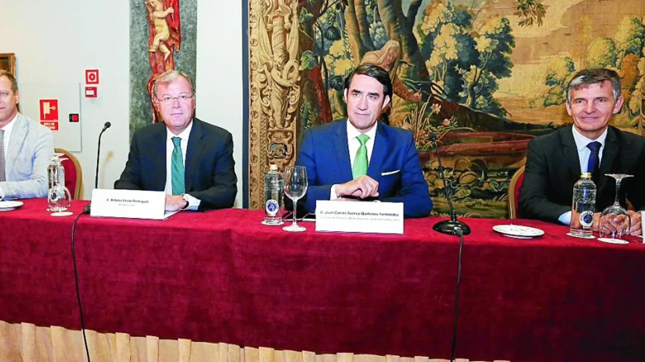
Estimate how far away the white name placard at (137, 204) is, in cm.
175.0
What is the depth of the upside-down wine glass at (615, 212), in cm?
156.2
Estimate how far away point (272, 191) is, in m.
1.744
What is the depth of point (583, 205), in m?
1.622
